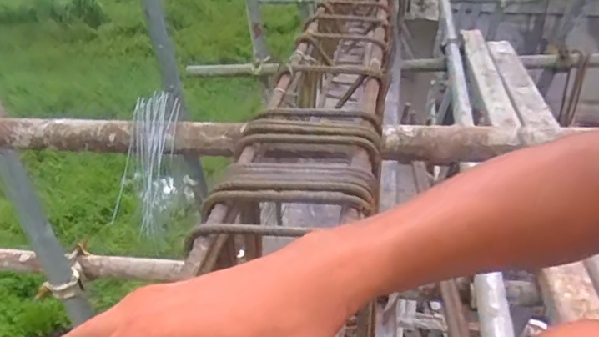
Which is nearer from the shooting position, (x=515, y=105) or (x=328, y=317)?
(x=328, y=317)

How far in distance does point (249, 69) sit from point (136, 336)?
6.344 feet

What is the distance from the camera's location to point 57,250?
3.411 ft

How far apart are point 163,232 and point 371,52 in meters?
0.469

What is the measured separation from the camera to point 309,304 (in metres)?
0.250

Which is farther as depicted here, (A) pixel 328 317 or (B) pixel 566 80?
(B) pixel 566 80

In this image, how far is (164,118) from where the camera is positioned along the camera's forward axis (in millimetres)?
765

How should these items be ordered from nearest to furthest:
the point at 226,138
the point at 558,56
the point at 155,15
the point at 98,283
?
1. the point at 226,138
2. the point at 98,283
3. the point at 155,15
4. the point at 558,56

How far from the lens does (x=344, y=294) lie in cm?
25.7

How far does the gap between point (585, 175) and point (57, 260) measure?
0.966 m

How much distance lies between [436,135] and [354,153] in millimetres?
138

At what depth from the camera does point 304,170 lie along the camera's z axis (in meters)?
0.560

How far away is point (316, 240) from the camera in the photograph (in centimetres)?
28.7

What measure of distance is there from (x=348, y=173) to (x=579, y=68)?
5.560 ft

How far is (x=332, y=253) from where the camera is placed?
0.274m

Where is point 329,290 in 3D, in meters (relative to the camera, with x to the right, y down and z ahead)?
(0.014, 0.057, 0.256)

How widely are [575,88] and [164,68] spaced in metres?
1.470

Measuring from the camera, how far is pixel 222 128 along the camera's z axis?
29.88 inches

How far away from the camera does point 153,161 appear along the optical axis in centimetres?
77.8

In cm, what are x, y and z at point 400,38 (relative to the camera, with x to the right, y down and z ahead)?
(31.5, -40.4, 173.9)

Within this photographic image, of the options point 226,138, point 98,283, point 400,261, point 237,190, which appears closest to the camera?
point 400,261

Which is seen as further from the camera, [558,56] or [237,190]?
[558,56]

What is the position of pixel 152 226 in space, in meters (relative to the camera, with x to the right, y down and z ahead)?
(-0.212, 0.083, 0.780)
